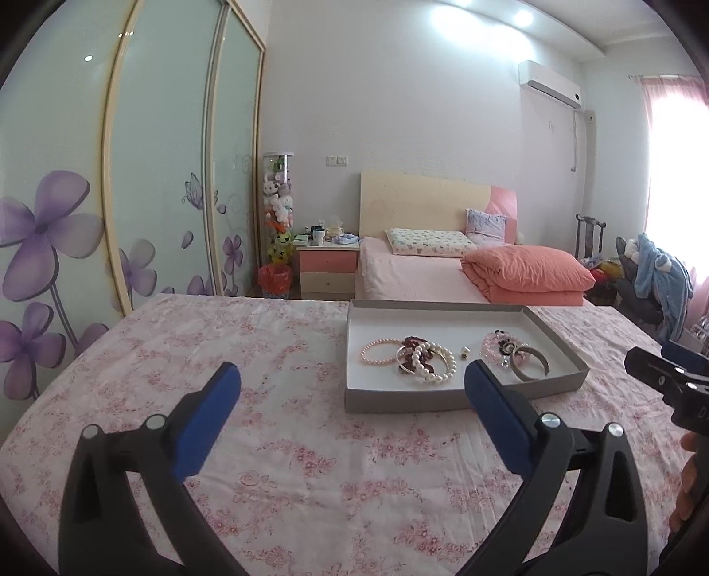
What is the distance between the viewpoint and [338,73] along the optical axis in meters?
1.779

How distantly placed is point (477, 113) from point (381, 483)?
2.712 m

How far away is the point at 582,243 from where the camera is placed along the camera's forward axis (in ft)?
6.370

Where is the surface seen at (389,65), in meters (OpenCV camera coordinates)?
(0.313, -1.940, 1.753)

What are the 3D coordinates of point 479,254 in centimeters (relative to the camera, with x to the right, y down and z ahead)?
(71.1, -19.4, 142.0)

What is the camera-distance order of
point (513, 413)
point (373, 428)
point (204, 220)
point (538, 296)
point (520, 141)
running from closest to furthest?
point (513, 413) < point (373, 428) < point (538, 296) < point (204, 220) < point (520, 141)

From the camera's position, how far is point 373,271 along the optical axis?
158.3cm

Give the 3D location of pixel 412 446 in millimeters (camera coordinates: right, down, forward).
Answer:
(55, 147, 220)

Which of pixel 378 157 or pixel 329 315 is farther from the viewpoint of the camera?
pixel 378 157

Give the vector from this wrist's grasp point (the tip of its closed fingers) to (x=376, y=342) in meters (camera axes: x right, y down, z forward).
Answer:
(0.033, 0.040, 0.245)

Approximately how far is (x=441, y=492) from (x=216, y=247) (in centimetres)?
160.7

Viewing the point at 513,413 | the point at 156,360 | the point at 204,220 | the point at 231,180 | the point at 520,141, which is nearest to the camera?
the point at 513,413

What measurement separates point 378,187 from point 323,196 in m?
0.467

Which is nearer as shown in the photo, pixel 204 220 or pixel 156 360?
pixel 156 360

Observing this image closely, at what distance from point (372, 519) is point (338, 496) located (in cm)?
3.4

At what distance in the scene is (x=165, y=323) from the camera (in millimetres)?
389

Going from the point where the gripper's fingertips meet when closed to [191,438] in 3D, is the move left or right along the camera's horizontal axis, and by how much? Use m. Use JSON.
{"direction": "left", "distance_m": 0.048}

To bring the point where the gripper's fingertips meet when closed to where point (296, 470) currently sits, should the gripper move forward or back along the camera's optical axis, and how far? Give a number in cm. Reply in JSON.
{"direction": "forward", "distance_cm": 6.1}

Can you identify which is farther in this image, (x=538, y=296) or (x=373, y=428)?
(x=538, y=296)

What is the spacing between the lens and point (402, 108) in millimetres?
1918

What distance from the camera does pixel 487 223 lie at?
208.8 centimetres

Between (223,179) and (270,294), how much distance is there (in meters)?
0.910

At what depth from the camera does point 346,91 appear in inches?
72.81

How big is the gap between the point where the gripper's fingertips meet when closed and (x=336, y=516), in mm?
140

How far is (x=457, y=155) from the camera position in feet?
6.815

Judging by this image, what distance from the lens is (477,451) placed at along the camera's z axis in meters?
0.207

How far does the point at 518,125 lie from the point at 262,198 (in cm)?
254.1
